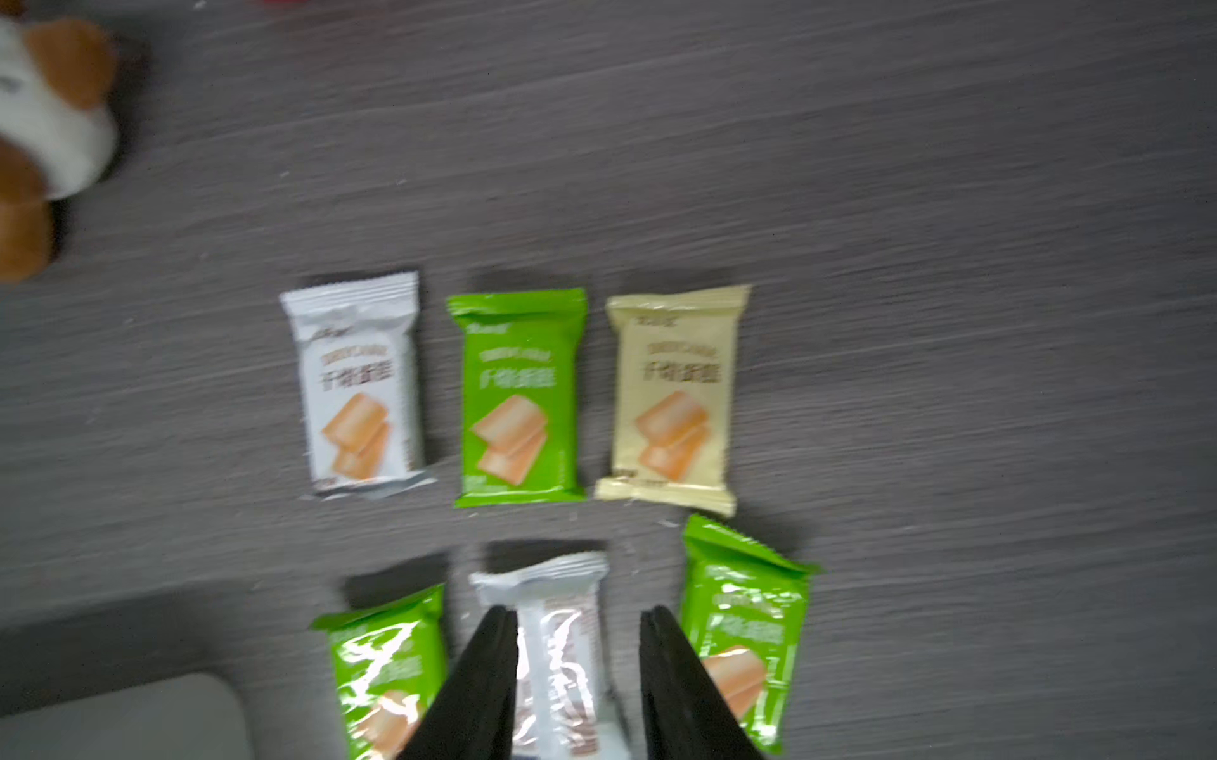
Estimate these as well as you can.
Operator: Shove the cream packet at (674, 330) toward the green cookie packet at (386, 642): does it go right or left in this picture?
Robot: left
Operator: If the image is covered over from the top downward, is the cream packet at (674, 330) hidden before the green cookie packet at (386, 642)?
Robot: yes
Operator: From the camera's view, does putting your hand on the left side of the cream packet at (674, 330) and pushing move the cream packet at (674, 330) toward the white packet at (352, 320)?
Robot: no
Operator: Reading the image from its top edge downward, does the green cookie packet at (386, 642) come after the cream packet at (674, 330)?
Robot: yes
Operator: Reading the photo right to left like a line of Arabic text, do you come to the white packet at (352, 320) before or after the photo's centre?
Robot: after
